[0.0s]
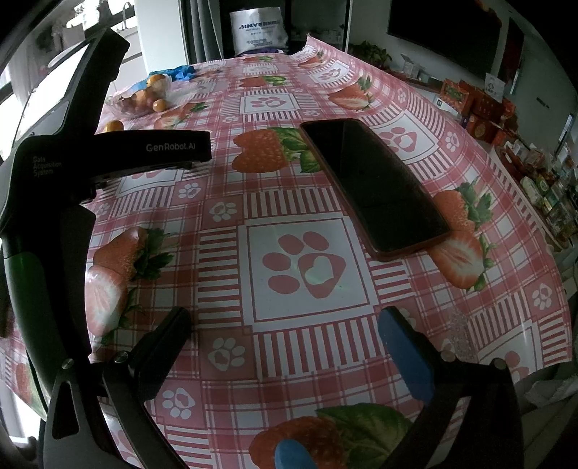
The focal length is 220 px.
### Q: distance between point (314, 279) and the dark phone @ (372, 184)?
0.084 m.

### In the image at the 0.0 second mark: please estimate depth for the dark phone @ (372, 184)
0.147 m.

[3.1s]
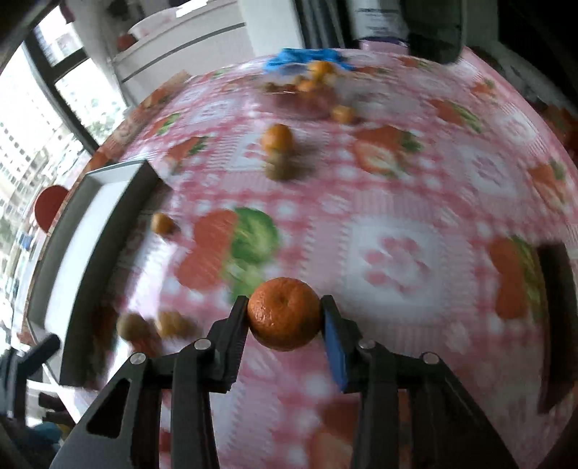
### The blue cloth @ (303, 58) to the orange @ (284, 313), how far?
0.432 m.

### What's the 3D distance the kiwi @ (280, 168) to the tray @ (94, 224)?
0.297 m.

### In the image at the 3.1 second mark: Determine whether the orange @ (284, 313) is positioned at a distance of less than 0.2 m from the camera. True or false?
True.

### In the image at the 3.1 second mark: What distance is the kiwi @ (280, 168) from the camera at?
0.183 m.

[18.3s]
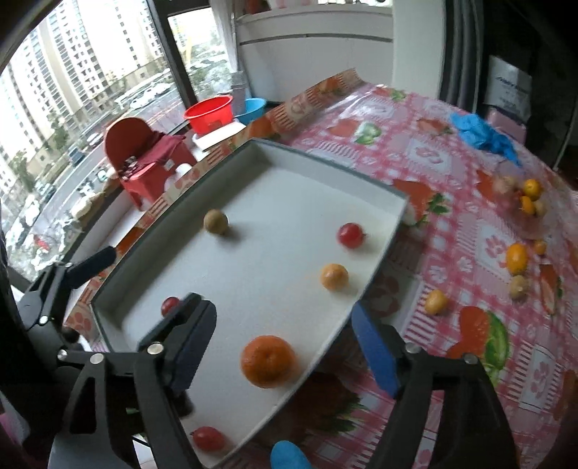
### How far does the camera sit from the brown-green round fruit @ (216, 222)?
0.191 m.

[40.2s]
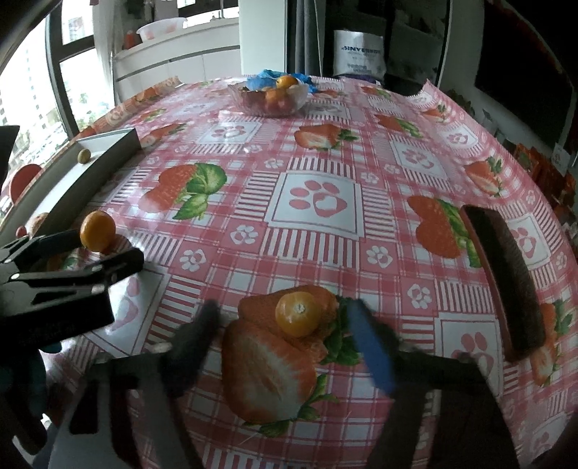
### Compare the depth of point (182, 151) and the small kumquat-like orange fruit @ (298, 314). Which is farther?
Point (182, 151).

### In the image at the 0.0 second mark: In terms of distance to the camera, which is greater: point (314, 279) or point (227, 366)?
Point (314, 279).

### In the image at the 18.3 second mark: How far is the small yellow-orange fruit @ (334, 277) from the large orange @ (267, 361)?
0.071 m.

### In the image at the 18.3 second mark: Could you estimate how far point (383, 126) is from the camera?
0.284 m.

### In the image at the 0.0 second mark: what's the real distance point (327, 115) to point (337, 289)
0.194 m.

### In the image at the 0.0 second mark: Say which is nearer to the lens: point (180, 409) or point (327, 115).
Point (180, 409).

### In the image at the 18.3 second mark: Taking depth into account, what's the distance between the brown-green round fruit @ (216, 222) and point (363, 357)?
0.163 m.

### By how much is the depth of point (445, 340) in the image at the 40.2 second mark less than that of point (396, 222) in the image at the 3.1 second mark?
0.045 m.

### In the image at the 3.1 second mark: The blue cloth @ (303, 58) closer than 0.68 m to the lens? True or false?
True.

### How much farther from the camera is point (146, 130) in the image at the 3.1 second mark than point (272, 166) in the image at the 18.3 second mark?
0.119 m.

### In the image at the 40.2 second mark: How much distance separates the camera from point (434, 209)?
0.159 m.

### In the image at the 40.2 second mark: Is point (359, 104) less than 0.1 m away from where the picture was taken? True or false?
False.

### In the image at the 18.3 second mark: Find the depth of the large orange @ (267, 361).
0.116 m.

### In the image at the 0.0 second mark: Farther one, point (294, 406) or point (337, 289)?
Point (337, 289).

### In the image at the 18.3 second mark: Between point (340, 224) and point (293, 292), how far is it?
0.073 m.

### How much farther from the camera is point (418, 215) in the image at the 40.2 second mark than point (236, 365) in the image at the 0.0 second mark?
0.058 m.

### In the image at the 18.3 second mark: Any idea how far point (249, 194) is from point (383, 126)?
0.238 m.

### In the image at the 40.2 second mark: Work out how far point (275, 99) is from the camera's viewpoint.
0.238 m.

